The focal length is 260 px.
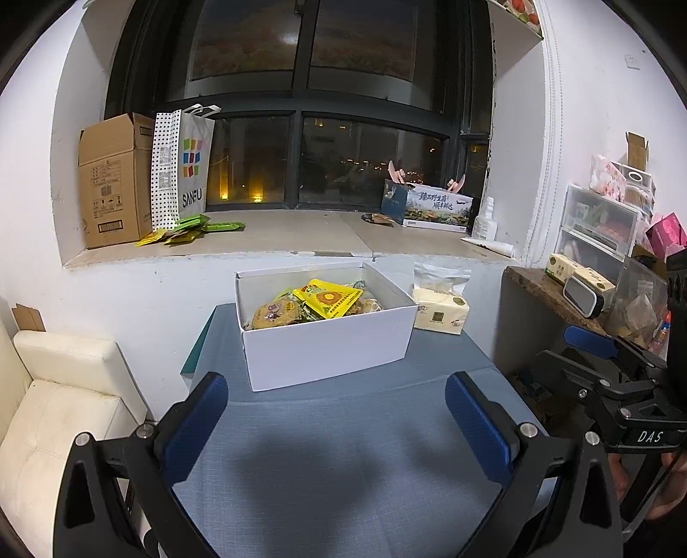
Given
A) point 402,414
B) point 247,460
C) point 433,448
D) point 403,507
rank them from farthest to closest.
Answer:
point 402,414
point 433,448
point 247,460
point 403,507

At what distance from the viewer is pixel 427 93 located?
2.937 feet

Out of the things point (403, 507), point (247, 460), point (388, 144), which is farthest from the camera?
point (388, 144)

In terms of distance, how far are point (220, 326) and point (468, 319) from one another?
729 millimetres

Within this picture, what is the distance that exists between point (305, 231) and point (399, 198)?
1.361ft

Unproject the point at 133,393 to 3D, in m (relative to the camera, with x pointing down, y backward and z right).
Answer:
(0.323, -0.646, -0.690)

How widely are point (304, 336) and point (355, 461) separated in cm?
18.5

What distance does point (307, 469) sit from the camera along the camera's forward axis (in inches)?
10.95

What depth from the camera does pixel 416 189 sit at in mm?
862

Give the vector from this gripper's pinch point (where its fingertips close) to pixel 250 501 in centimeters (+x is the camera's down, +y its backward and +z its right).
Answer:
(20.3, -9.6, -10.2)

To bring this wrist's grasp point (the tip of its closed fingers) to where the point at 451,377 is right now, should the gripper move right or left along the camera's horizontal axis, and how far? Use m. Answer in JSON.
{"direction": "right", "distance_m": 0.050}

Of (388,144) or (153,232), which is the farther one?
(388,144)

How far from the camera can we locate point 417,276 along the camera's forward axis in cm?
56.3

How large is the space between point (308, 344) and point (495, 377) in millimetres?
371

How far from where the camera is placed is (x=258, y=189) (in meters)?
1.005

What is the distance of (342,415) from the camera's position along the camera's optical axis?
361mm

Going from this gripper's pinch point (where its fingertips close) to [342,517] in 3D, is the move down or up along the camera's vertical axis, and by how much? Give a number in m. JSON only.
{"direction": "down", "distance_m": 0.215}

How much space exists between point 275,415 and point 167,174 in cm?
75.7

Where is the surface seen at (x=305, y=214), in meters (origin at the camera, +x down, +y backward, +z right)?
(-0.312, -0.955, -0.123)

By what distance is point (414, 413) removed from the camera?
0.371 m

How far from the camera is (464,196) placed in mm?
907

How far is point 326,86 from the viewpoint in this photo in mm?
819

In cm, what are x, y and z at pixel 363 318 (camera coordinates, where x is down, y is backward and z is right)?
(3.2, -39.1, 3.7)

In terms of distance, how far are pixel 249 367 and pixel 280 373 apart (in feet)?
0.162

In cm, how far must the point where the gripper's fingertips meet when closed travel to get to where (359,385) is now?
31.1

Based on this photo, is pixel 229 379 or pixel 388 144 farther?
pixel 388 144

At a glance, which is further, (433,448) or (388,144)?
(388,144)
